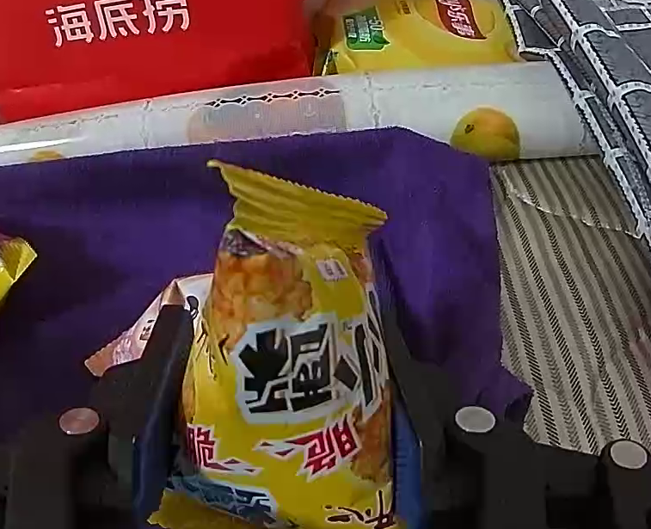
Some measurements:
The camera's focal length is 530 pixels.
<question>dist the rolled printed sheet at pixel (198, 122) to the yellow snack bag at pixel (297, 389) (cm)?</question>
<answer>21.4cm</answer>
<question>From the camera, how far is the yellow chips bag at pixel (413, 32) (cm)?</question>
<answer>32.0cm</answer>
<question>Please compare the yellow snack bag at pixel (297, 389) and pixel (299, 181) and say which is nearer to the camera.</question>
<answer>the yellow snack bag at pixel (297, 389)</answer>
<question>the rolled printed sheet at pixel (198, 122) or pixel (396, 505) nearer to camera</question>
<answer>pixel (396, 505)</answer>
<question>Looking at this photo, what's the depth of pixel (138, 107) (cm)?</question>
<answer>27.0cm</answer>
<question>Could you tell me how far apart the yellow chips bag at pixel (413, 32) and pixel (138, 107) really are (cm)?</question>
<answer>18.2cm</answer>
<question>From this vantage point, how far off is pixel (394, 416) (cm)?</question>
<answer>9.1cm</answer>
